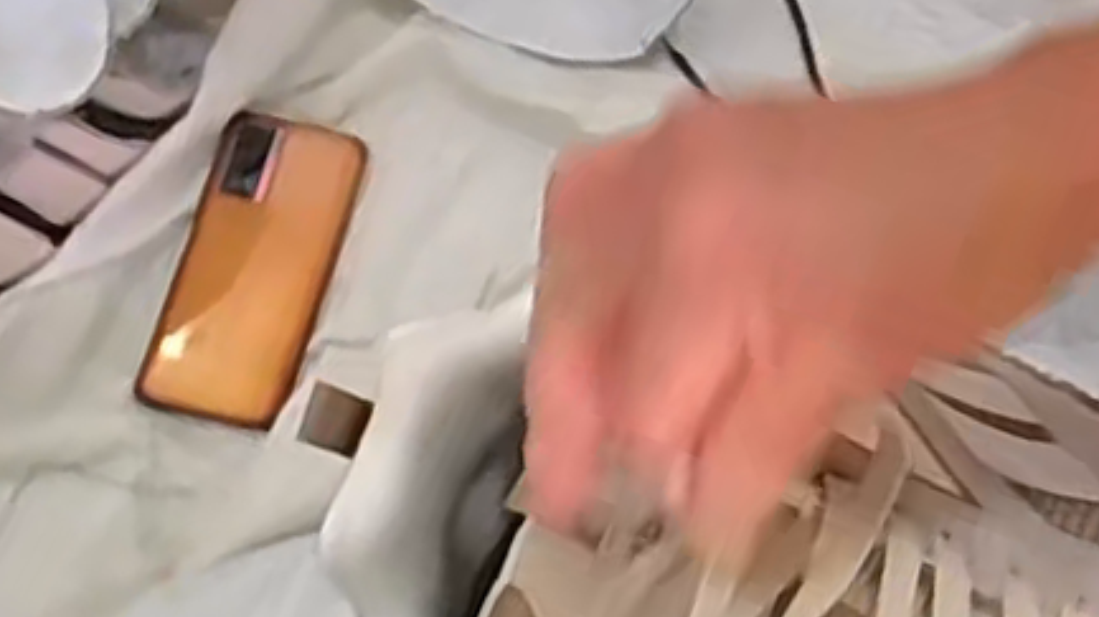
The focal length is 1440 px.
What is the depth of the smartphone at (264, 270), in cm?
74.8
